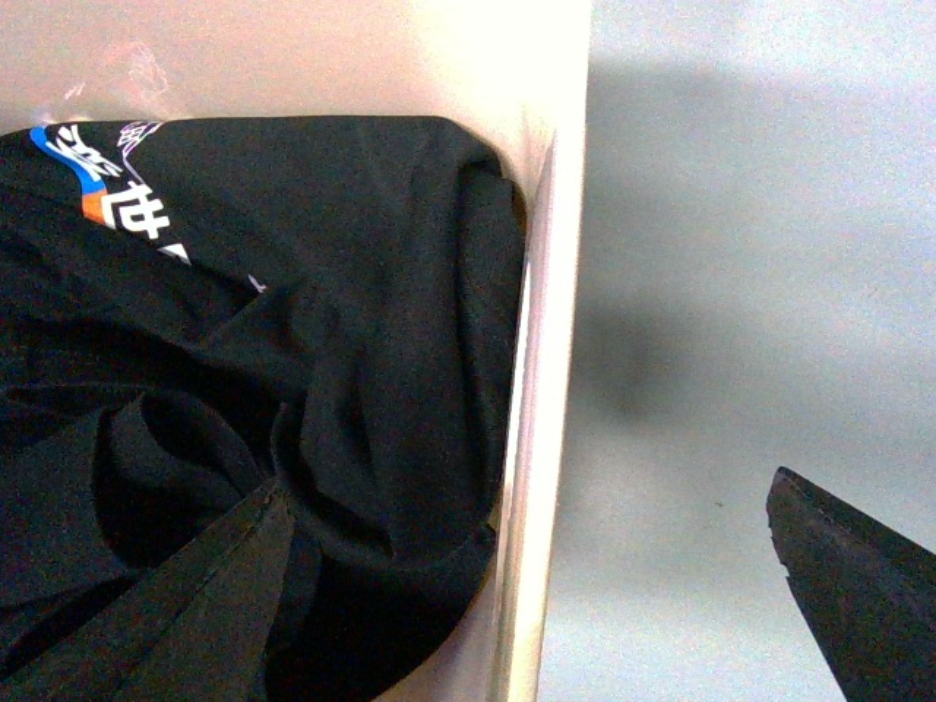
Q: How far off is the shirt located at (294, 338) from the hand's fingertips?
A: About 16.8cm
